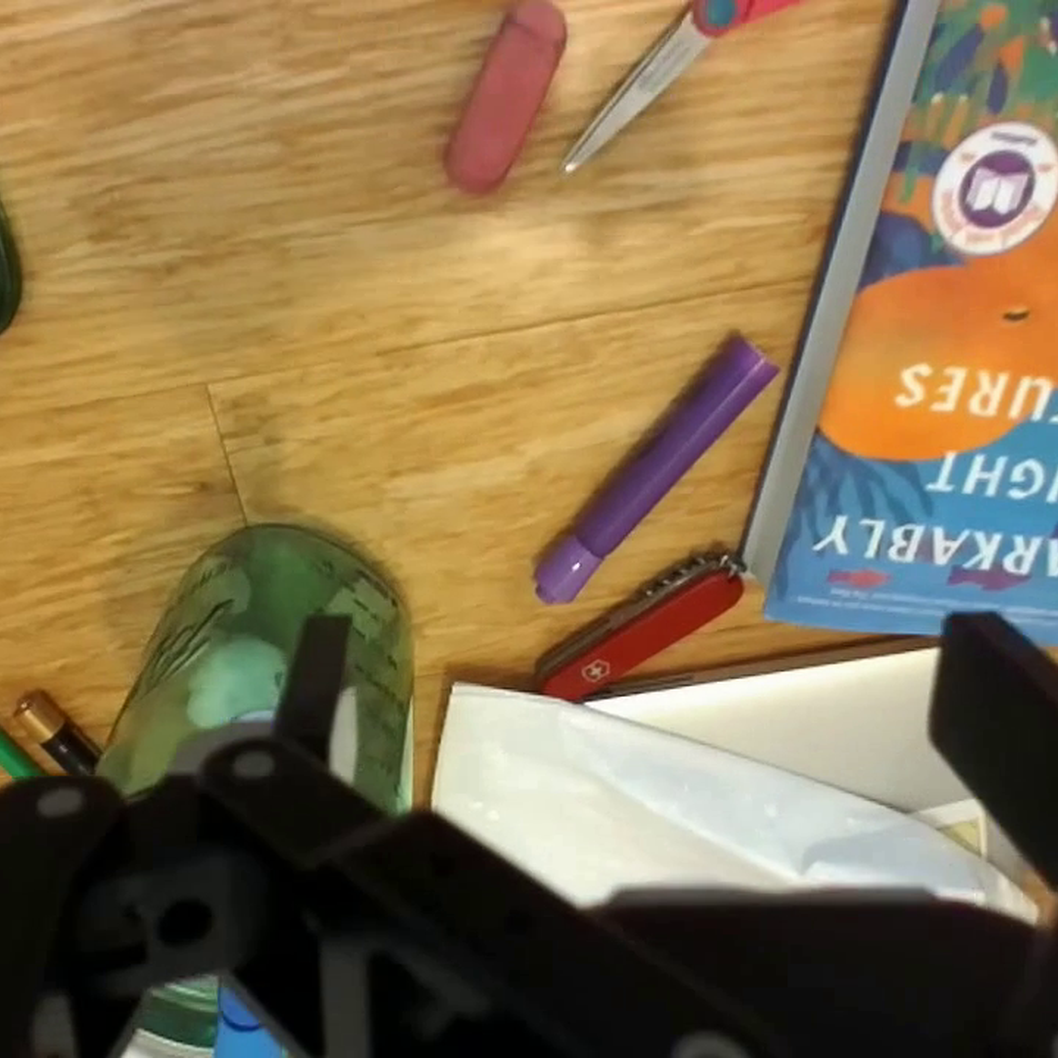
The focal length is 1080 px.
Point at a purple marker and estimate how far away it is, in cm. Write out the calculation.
Position in the image: (738, 372)
Edges: (538, 594), (758, 350)
Size in the image = sqrt((758 - 538)^2 + (594 - 350)^2) = 329 px
Physical size ≈ 11.7 cm
Depth = focal length * physical size / size in the image = 1080 * 11.7 / 329 = 38.4 cm
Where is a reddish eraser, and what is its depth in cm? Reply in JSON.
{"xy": [529, 41], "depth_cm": 33.4}
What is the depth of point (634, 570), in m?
0.419
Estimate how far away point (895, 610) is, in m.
0.387
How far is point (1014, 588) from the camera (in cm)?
38.1
